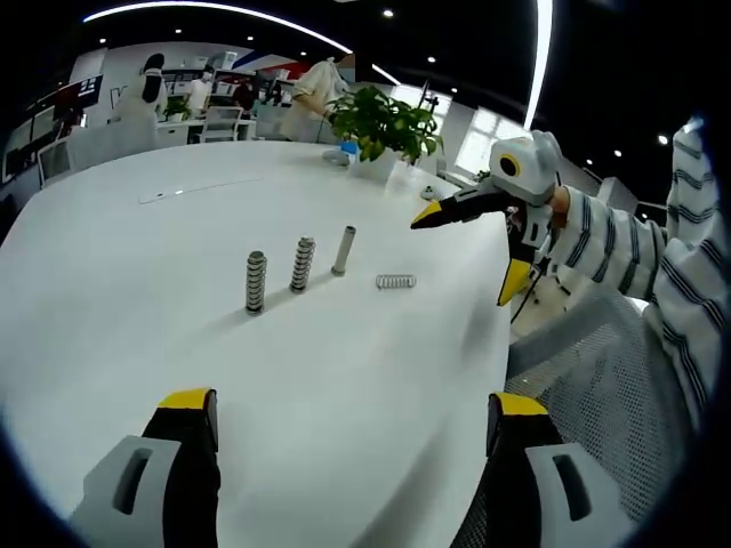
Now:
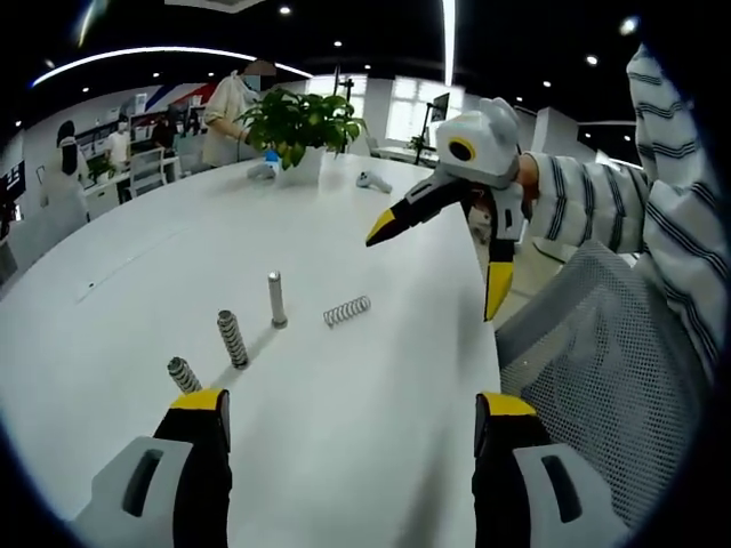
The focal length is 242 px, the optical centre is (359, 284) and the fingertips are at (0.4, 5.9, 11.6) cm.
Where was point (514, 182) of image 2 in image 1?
[547, 204]
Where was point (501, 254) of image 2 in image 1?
[522, 254]
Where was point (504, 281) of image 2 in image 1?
[521, 276]
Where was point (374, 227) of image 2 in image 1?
[420, 214]
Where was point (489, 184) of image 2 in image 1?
[526, 200]
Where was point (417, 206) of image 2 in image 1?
[462, 205]
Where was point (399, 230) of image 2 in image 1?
[442, 222]
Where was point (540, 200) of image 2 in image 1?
[567, 228]
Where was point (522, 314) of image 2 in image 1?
[534, 335]
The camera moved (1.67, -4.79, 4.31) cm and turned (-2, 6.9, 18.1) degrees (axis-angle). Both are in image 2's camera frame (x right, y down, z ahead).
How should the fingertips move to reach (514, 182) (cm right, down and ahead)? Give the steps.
Same point in image 1: (547, 204)
Lens distortion: too large to triangulate
Estimated depth ≈ 18.6 cm
Right of the camera ≈ 15.2 cm
Down from the camera ≈ -10.0 cm
Offset = (right, down, depth) − fingertips = (15.2, -10.0, 18.6) − (0.4, 5.9, 11.6) = (14.8, -15.9, 7.0) cm
Between the fingers? no
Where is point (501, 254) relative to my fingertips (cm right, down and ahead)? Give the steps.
Same point in image 1: (522, 254)
Lens distortion: too large to triangulate
Estimated depth ≈ 17.5 cm
Right of the camera ≈ 11.9 cm
Down from the camera ≈ -2.5 cm
Offset = (right, down, depth) − fingertips = (11.9, -2.5, 17.5) − (0.4, 5.9, 11.6) = (11.5, -8.4, 5.9) cm
Between the fingers? no
